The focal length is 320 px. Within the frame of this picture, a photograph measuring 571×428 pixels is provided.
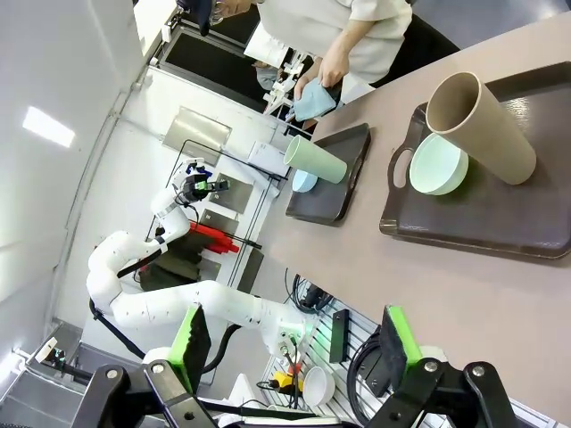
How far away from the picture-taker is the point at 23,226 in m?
2.27

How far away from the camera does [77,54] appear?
2029mm

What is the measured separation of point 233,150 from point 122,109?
1.66 metres

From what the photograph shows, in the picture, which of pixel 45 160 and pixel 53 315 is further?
pixel 53 315

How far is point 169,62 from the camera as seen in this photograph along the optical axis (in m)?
3.94

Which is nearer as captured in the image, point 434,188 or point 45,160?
point 434,188

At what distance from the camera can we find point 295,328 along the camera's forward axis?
40.07 inches

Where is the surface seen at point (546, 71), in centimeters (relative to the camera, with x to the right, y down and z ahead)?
(37.7, -22.0, 33.0)

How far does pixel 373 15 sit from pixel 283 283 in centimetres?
275.4

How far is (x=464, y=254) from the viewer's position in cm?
42.7

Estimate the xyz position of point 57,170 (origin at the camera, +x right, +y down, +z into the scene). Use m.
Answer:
(-2.326, -0.509, 2.636)

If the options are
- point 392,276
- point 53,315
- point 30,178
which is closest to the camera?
point 392,276

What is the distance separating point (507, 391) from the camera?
280mm

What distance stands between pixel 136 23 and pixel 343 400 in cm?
372.8

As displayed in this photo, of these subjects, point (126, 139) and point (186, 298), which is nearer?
point (186, 298)

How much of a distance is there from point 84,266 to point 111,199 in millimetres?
991

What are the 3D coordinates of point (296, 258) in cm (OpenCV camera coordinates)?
(2.0, 11.0, 97.0)

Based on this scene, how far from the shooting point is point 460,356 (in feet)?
1.20

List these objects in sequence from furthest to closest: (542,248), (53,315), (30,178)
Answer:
(53,315)
(30,178)
(542,248)

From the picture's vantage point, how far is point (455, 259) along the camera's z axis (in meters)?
0.44

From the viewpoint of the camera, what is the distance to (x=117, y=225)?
3.88 metres

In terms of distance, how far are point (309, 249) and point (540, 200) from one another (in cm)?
65.2

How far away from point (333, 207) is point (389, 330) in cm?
75.0
